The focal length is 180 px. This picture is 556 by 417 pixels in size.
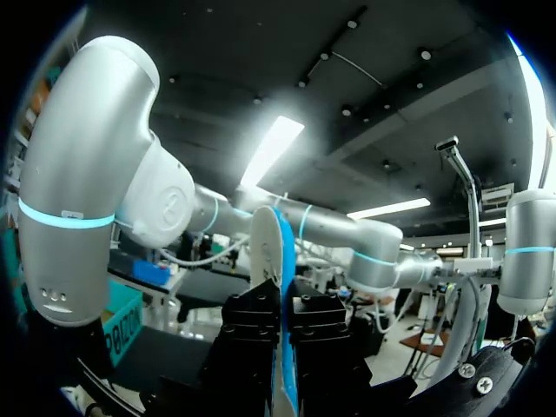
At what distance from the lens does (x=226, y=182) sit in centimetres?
464.6

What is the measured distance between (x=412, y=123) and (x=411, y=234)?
16.085 ft

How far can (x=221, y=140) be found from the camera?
303.4 centimetres

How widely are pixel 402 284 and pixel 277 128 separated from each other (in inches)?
64.50

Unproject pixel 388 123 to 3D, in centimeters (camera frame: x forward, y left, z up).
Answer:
(161.1, -115.8, 99.4)

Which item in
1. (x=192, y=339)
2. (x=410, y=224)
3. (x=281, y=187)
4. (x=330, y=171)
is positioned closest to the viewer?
(x=192, y=339)

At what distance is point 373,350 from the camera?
5.117ft

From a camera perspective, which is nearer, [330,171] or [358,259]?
[358,259]

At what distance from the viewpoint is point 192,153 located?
356.1 cm

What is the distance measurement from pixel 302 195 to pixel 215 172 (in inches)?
88.09

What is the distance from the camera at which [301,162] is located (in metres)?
3.269

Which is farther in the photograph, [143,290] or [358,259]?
[143,290]

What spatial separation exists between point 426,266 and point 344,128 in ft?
7.446

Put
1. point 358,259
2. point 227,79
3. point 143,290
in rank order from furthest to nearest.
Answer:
point 227,79 > point 143,290 > point 358,259

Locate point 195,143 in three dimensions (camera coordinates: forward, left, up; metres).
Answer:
(3.204, 1.785, 1.412)

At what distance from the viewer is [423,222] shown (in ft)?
14.048

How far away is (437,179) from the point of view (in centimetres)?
253.7

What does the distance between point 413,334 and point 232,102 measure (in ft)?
15.204

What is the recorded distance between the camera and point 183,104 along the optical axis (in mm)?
2192

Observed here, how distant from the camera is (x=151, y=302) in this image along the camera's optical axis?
129.2 cm

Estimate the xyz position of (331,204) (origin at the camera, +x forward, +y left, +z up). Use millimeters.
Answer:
(4610, -1221, 239)

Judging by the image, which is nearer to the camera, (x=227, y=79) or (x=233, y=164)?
(x=227, y=79)

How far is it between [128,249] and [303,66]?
2555mm
